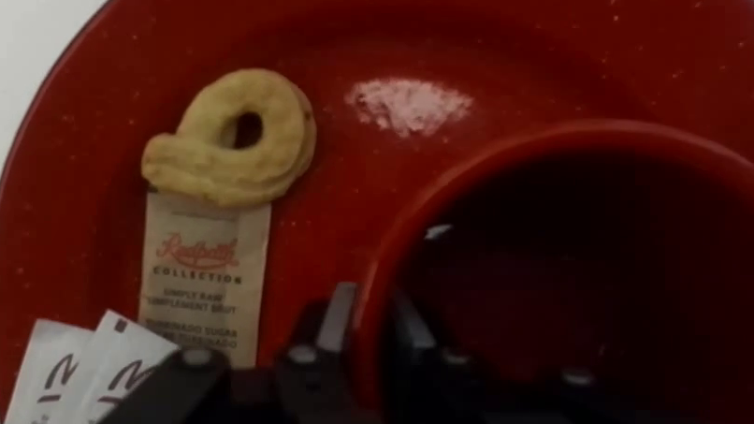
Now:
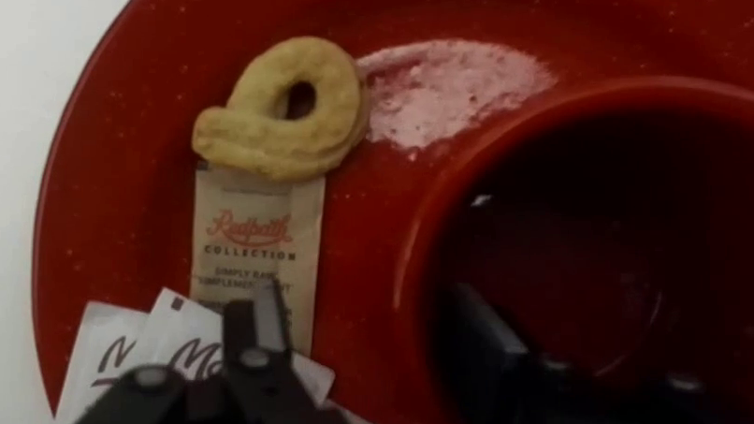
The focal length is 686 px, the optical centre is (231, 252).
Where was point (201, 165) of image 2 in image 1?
[152, 189]
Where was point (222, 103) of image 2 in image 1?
[171, 130]
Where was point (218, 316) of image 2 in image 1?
[161, 338]
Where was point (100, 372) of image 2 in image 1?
[47, 389]
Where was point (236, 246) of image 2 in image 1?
[184, 268]
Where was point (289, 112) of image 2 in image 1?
[236, 142]
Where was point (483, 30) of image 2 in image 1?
[427, 68]
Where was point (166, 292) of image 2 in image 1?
[109, 314]
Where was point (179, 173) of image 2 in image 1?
[130, 196]
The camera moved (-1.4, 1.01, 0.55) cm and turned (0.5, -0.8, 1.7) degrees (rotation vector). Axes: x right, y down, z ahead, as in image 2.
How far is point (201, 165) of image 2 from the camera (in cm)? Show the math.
Same point in image 1: (152, 189)
Lens distortion: small
Corrected for the turn = (152, 189) rotated by (-0.5, 0.8, -1.7) degrees = (160, 197)
Shift in x = 160 - 201 = -41 px
Pixels from centre = 160 - 231 = -71 px
Depth = (focal length * move right - pixels from centre * move ahead) / shift = (686 * (-1.4) - (-71) * 0.55) / (-41) = (-960.4 - (-39.05)) / (-41) = -921.35 / (-41) = 22.5 cm
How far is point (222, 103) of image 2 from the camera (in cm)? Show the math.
Same point in image 1: (171, 130)
Lens distortion: small
Corrected for the turn = (171, 130) rotated by (-0.5, 0.8, -1.7) degrees = (177, 138)
Shift in x = 177 - 222 = -45 px
Pixels from centre = 177 - 231 = -54 px
Depth = (focal length * move right - pixels from centre * move ahead) / shift = (686 * (-1.4) - (-54) * 0.55) / (-45) = (-960.4 - (-29.7)) / (-45) = -930.7 / (-45) = 20.7 cm
